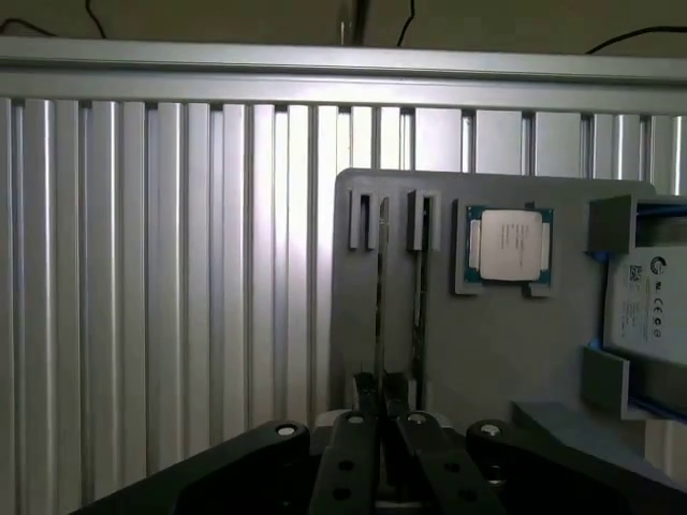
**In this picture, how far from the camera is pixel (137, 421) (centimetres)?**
~26.5cm

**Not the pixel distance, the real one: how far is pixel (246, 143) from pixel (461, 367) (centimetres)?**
~19.6cm

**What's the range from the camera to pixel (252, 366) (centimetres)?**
~26.8cm

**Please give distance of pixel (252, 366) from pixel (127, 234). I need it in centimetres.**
~11.4cm

